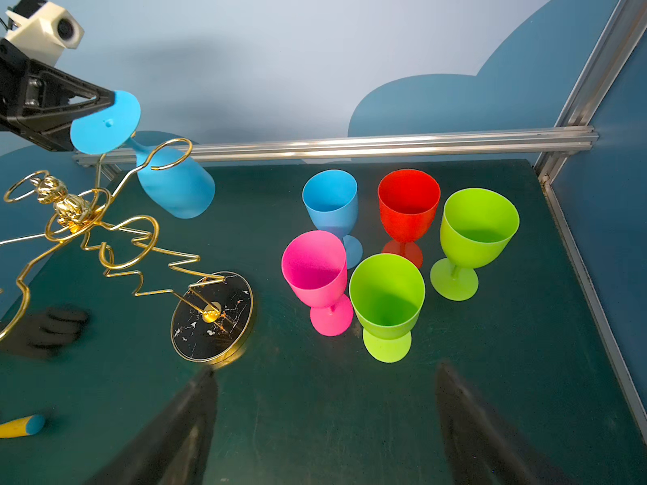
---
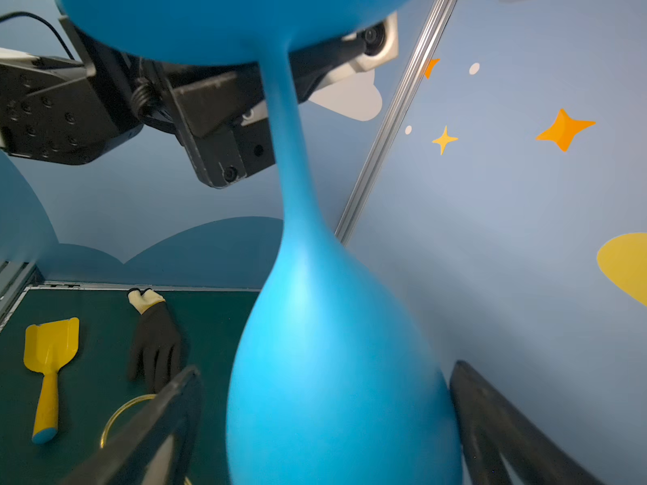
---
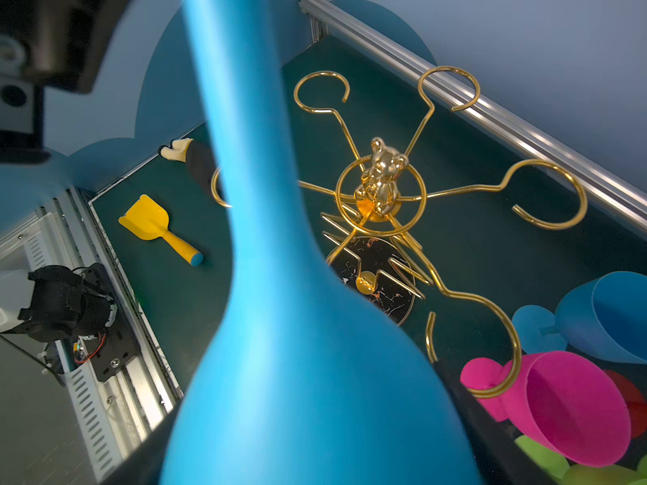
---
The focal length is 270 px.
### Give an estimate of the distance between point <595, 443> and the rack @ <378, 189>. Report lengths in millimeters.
305

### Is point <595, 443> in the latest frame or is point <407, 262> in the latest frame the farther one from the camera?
point <407, 262> in the latest frame

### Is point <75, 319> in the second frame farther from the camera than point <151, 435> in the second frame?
yes

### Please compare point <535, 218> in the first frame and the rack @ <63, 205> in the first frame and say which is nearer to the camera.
rack @ <63, 205> in the first frame

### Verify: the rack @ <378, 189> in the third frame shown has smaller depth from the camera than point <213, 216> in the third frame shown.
yes

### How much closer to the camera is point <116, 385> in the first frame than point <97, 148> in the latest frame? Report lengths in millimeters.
113

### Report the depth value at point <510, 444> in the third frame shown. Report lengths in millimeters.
71

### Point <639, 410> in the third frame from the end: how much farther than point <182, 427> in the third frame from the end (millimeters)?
270

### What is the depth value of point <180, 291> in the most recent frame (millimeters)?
505

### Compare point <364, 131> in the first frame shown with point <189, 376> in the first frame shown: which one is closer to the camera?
point <189, 376> in the first frame shown

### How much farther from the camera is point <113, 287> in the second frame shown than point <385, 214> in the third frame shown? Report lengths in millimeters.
457

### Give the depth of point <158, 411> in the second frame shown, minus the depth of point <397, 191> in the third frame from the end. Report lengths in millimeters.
-347

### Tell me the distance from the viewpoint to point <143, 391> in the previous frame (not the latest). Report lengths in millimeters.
509

